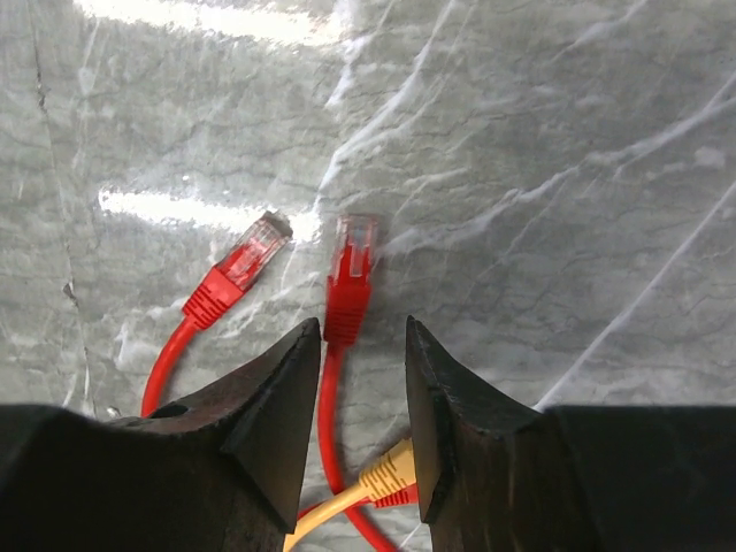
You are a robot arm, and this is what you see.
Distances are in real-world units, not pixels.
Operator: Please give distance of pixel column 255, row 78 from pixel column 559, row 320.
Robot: Approximately 0.122 metres.
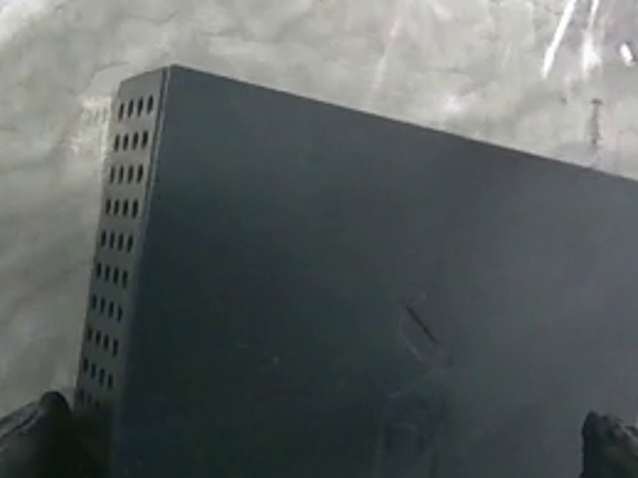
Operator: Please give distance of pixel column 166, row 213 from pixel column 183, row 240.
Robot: Approximately 0.005 metres.
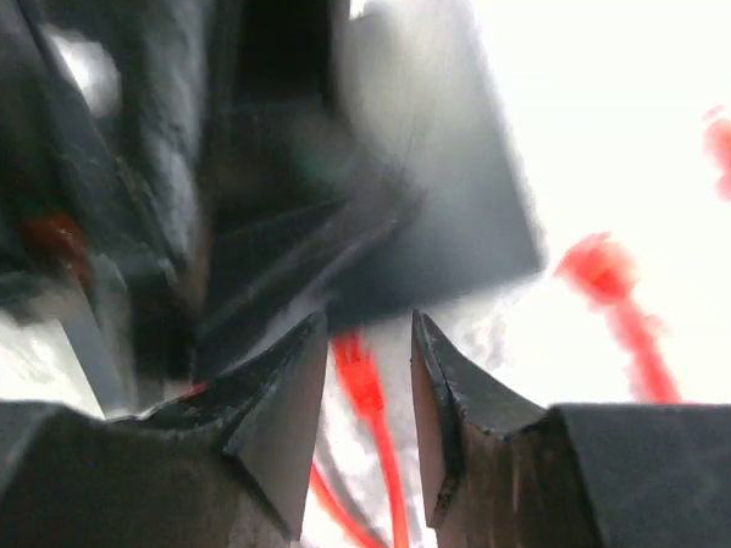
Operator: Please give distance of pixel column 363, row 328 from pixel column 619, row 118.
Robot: Approximately 0.121 metres.
